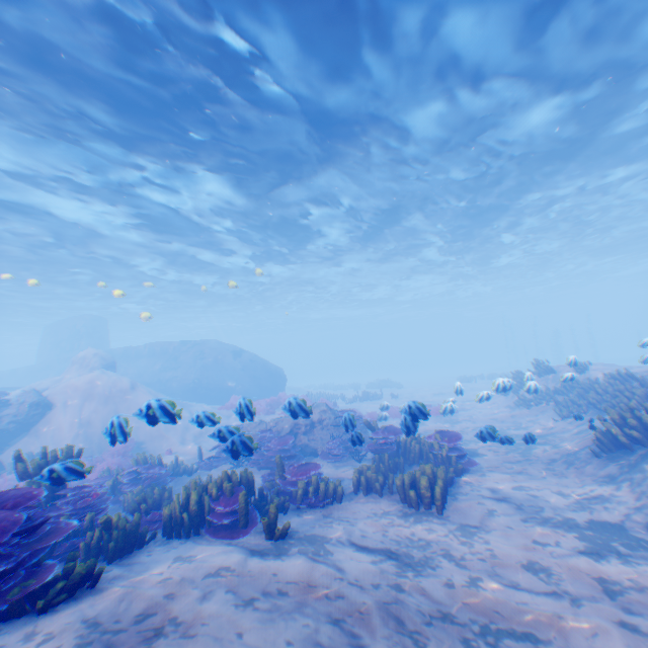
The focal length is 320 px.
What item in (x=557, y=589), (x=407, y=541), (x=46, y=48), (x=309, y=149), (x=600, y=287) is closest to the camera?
(x=557, y=589)

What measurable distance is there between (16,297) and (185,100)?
3388 centimetres

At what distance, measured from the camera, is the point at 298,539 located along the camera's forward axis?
18.5ft

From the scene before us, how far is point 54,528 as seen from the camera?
14.7 ft

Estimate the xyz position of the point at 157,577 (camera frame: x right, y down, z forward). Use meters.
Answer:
(-2.16, 3.28, 4.20)

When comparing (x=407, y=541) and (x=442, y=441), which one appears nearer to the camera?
(x=407, y=541)

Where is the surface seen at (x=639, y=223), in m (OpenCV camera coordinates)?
(26.72, -8.54, 27.45)

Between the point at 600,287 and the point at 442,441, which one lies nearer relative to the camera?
the point at 442,441

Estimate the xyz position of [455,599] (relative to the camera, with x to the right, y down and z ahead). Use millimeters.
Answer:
(1726, 3632, 4266)

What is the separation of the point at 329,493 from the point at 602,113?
18298mm

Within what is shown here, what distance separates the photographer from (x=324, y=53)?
982cm

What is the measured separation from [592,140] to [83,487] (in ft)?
75.5

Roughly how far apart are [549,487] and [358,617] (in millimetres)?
6595

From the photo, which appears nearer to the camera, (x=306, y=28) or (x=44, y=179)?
(x=306, y=28)

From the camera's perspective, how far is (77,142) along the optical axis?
12.5 m

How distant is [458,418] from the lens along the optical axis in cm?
1653

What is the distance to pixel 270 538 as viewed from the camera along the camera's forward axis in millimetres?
5652

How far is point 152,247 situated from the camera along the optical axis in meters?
23.2

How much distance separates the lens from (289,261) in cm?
2911

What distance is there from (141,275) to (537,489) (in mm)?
31608

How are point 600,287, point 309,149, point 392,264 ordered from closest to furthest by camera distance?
point 309,149
point 392,264
point 600,287

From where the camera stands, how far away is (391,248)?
28094mm

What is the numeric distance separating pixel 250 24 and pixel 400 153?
8.32 m
